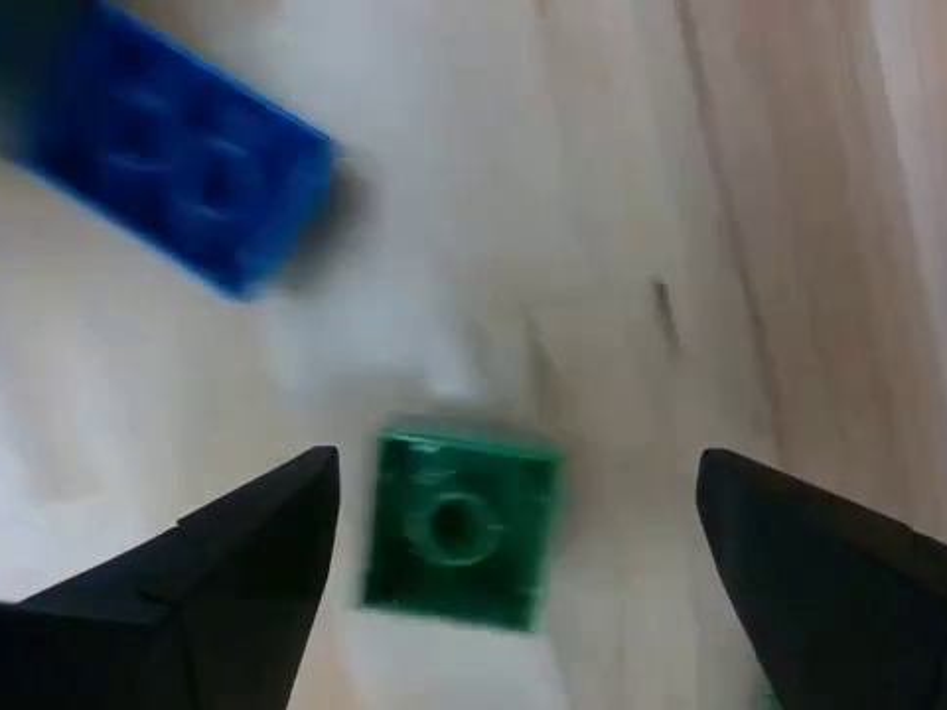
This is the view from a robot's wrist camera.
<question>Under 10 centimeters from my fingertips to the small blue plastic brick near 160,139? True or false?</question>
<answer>True</answer>
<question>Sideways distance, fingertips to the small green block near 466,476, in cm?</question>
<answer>Left by 0.9 centimeters</answer>
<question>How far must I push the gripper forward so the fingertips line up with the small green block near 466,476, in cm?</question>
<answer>0.7 centimeters</answer>
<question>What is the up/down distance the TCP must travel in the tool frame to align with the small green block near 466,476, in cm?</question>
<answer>Down by 0.5 centimeters</answer>
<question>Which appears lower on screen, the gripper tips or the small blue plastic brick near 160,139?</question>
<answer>The gripper tips</answer>
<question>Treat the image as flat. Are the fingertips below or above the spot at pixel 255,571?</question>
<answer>Above</answer>
